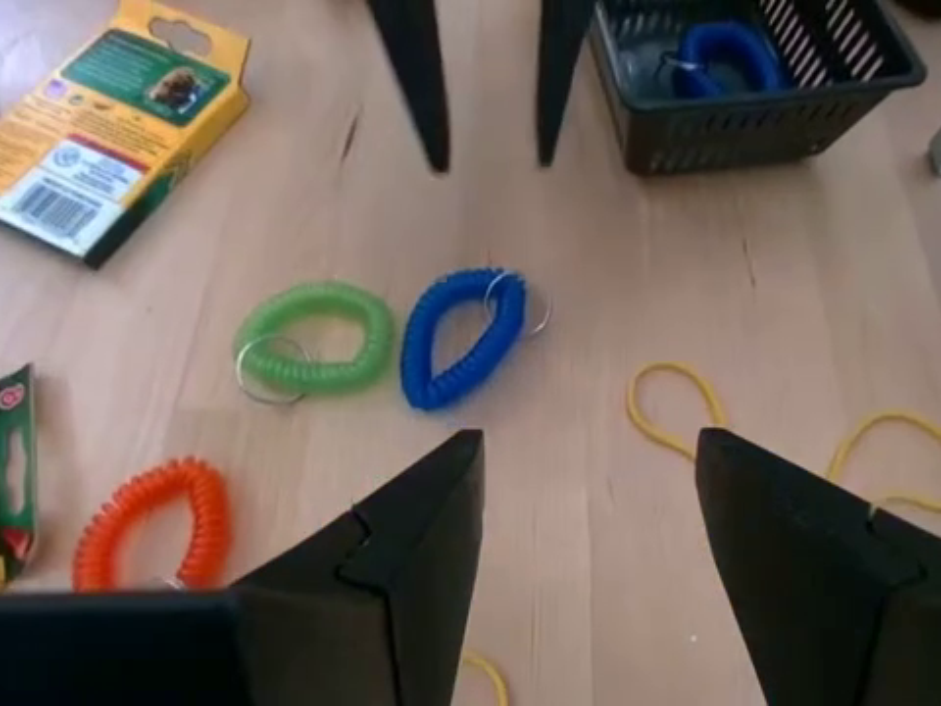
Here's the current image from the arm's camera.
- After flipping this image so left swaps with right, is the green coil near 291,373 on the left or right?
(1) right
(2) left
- (1) right
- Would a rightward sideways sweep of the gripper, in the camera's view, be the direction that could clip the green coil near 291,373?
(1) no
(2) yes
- (1) no
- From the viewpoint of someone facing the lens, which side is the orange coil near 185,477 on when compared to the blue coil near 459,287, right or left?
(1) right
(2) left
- (1) right
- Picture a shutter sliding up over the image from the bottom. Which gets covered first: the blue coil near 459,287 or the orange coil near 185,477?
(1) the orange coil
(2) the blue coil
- (1) the orange coil
